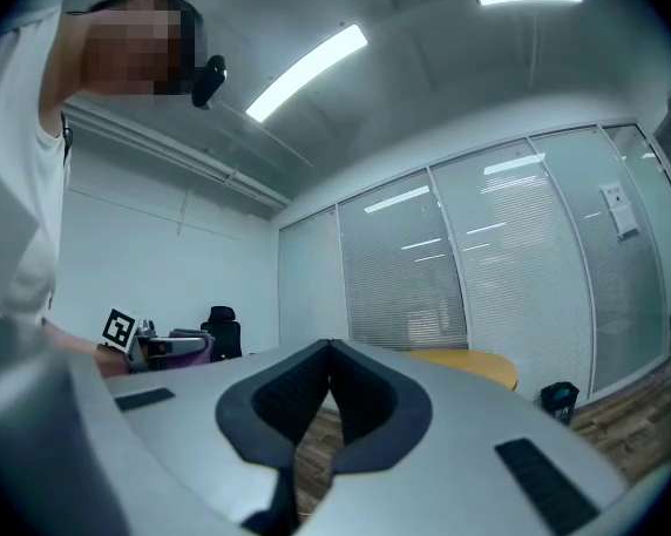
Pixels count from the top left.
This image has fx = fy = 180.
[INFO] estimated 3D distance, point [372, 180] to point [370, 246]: 0.78 metres
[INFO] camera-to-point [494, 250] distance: 1.11 metres
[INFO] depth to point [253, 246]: 2.52 metres
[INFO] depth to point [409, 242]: 1.54 metres
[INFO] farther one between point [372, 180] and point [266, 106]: point [372, 180]
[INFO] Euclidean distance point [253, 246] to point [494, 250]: 2.86 metres
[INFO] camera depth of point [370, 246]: 1.77 metres
